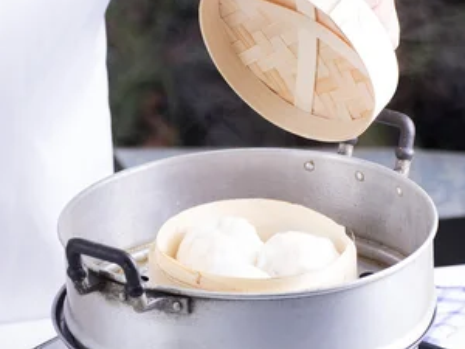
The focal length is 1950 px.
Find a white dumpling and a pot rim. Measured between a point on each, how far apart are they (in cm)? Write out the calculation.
White dumpling: at (222, 248), depth ≈ 145.6 cm
Pot rim: at (265, 151), depth ≈ 159.8 cm
Offset in the image plane ≈ 8.3 cm
Depth offset = 159.8 − 145.6 = 14.2 cm
Straight-line distance = √(offset in the image plane² + depth offset²) = √(8.3² + 14.2²) = 16.4 cm
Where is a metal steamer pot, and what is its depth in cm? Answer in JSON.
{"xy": [250, 334], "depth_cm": 132.6}
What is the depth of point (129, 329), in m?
1.357
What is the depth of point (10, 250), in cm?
194.7
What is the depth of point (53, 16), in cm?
189.1
